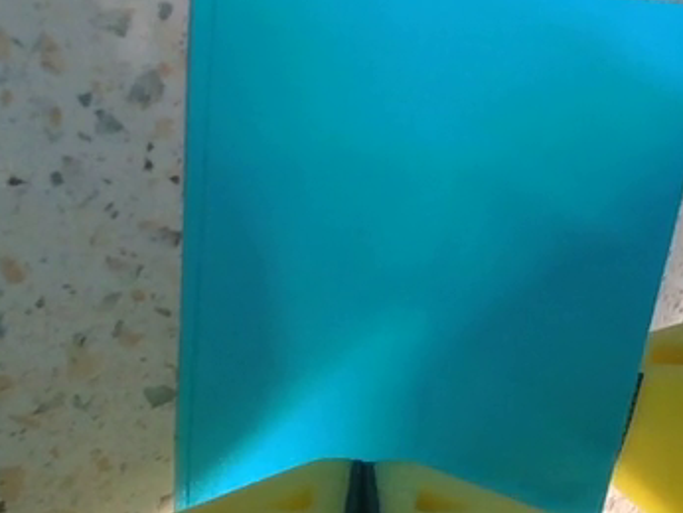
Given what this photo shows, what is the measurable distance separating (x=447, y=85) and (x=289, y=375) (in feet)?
0.137

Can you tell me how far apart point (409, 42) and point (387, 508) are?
2.02 inches

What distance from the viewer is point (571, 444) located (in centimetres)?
13.8

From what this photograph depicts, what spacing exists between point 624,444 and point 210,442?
107 mm

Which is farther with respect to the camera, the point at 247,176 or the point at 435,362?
the point at 435,362

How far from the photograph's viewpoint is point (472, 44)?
94 mm

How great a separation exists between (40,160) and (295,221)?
3.1 cm

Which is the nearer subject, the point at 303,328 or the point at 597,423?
the point at 303,328

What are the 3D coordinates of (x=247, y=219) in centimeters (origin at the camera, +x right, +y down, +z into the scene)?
(-1.0, -0.4, 8.6)

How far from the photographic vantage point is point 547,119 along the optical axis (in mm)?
104

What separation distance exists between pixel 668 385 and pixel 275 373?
0.319 feet

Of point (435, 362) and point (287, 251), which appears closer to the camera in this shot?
point (287, 251)

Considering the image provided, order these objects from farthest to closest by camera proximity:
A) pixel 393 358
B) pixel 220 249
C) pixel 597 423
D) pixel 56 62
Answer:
pixel 597 423
pixel 393 358
pixel 220 249
pixel 56 62

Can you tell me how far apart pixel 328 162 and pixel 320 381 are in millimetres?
31

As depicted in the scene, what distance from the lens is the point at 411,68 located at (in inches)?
3.56

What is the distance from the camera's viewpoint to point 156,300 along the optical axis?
3.26 inches

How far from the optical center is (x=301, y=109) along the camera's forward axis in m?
0.085

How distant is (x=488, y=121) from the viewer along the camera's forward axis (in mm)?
100

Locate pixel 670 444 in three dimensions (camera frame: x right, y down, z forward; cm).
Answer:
(6.9, 4.0, 16.2)

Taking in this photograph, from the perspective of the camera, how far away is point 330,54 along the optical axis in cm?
8.4

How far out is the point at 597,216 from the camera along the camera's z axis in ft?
0.382

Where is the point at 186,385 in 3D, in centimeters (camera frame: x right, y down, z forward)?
(-1.8, 1.5, 9.0)

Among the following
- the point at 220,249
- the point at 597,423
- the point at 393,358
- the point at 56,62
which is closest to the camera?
the point at 56,62
